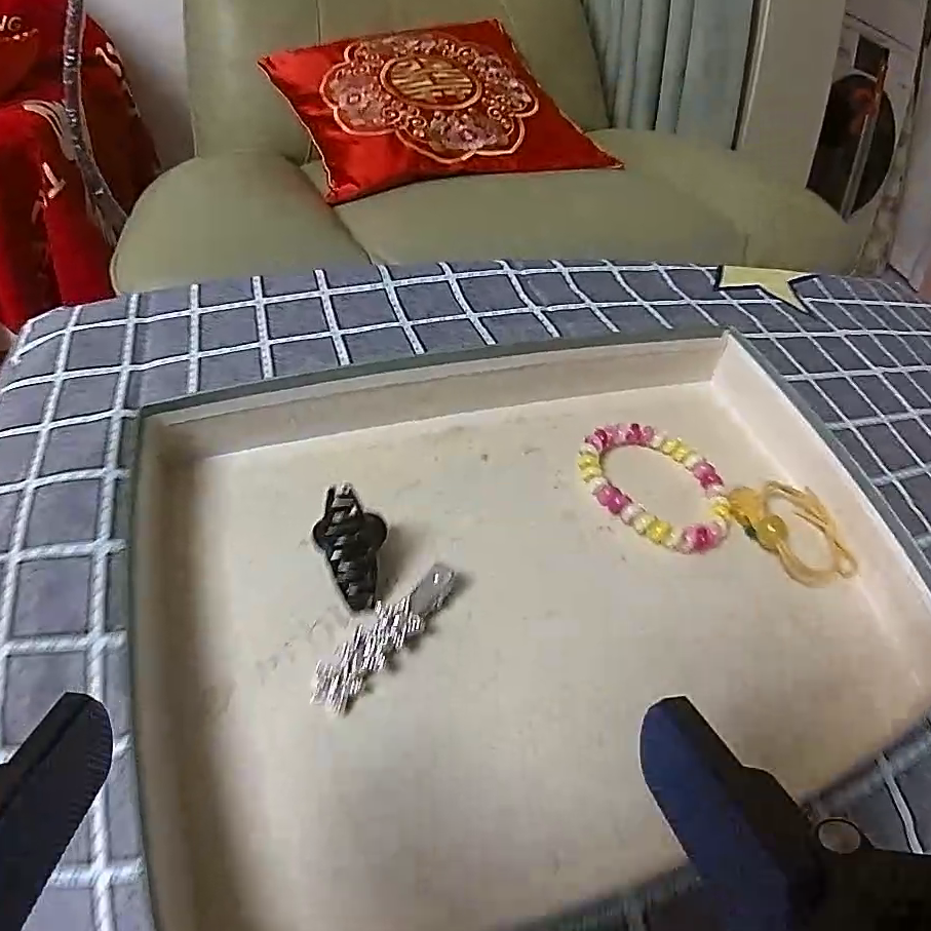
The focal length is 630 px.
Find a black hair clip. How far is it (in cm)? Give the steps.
Position in the image: (351, 535)
Endpoints: (328, 491), (377, 586)
Span in pixels = sqrt((377 - 328)**2 + (586 - 491)**2) = 107 px
Real span ~ 3.7 cm
Depth = focal length * real span / span in pixels = 630 * 3.7 / 107 = 21.8 cm
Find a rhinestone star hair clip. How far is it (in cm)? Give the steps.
Position in the image: (374, 642)
Endpoints: (318, 704), (448, 566)
Span in pixels = sqrt((448 - 318)**2 + (704 - 566)**2) = 190 px
Real span ~ 6.7 cm
Depth = focal length * real span / span in pixels = 630 * 6.7 / 190 = 22.2 cm
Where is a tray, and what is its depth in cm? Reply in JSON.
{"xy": [476, 800], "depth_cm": 17.6}
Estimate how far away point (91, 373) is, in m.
0.322
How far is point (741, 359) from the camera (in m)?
0.280
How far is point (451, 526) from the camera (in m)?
0.243
